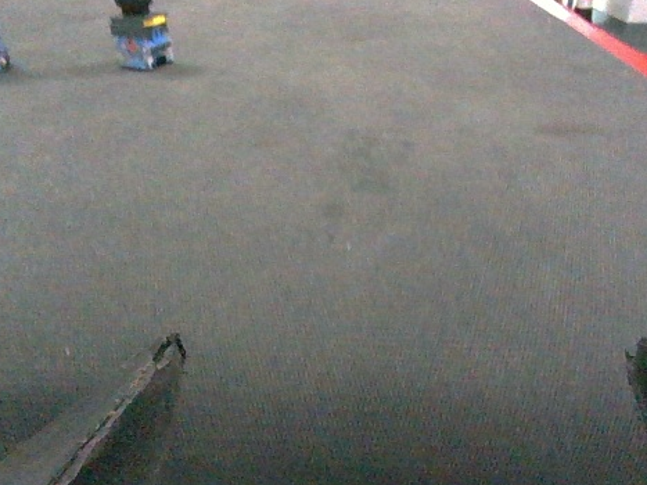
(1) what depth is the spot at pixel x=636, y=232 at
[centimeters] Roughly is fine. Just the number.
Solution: 24
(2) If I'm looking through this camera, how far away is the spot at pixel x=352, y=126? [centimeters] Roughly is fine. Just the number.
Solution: 35
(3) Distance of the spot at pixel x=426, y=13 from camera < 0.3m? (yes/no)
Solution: No.
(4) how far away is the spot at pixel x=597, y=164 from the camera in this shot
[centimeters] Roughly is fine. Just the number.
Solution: 30
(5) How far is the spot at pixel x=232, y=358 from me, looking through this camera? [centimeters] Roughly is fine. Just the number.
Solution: 20
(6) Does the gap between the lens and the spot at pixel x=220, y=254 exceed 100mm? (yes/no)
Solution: Yes.
